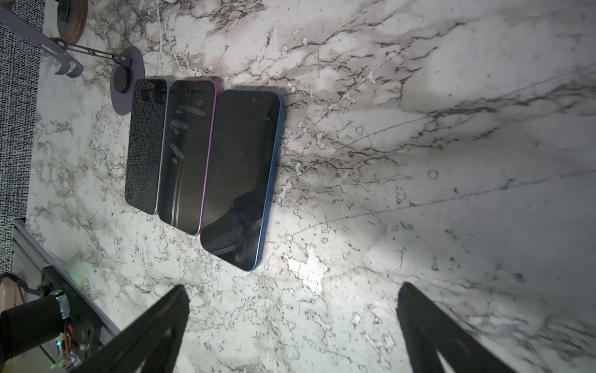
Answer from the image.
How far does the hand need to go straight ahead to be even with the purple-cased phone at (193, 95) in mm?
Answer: ~163 millimetres
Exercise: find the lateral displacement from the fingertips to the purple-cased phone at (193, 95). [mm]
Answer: left 94 millimetres
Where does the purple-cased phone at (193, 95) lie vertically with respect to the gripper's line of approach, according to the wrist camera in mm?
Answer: up 63 millimetres
